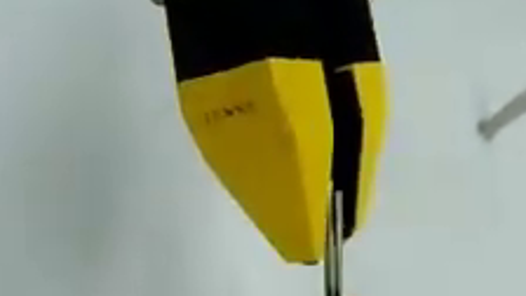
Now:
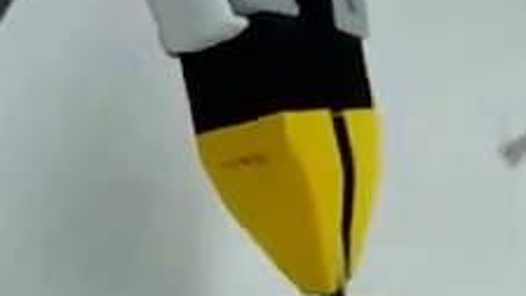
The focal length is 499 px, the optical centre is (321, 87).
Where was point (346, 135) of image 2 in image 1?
moved
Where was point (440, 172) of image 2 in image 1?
[414, 143]
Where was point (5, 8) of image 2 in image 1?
out of view
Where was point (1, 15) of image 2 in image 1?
out of view
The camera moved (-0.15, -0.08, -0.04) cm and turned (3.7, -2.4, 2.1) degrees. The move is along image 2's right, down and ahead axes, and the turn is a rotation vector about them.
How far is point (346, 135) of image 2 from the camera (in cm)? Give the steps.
In image 1: it moved, so can't triangulate
Depth: about 13.0 cm
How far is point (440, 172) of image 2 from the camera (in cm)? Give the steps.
In image 1: (414, 143)
Lens distortion: small
Without the rotation = (414, 143) rotated by (-3.7, 2.4, -2.1) degrees = (439, 173)
Disparity in x = 439 - 440 = -1 px, too small to triangulate
Depth: about 32.9 cm
